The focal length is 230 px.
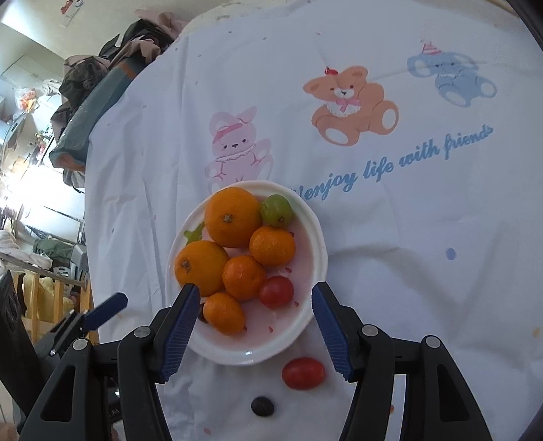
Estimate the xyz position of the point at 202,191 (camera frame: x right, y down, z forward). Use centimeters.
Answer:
(-9.6, -4.2, 30.6)

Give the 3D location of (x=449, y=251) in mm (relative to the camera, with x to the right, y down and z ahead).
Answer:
(148, 24, 145)

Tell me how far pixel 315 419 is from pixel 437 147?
0.28 meters

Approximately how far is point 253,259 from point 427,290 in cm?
15.9

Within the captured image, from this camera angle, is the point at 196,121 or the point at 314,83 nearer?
the point at 314,83

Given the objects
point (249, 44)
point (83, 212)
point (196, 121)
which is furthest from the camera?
point (83, 212)

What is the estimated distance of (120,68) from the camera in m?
0.53

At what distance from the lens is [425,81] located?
19.3cm

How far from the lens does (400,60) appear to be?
0.709 ft

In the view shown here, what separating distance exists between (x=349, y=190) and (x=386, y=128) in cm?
8.4

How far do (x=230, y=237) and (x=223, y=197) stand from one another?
41mm

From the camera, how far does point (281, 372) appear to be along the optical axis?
17.9 centimetres

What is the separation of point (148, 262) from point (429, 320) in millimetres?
350

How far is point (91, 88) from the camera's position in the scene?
1.603 feet

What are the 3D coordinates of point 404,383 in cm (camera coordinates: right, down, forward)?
(10.9, 12.5, 12.2)

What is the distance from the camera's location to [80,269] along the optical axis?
136.7 cm

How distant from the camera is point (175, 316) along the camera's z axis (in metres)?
0.08

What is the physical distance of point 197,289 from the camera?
11.1 centimetres

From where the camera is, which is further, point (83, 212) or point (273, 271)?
point (83, 212)

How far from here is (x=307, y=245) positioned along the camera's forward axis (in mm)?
207

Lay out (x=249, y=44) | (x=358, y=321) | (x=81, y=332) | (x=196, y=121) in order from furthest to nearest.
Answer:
1. (x=249, y=44)
2. (x=196, y=121)
3. (x=81, y=332)
4. (x=358, y=321)

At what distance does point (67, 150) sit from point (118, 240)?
26.2cm

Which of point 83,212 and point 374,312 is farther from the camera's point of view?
point 83,212
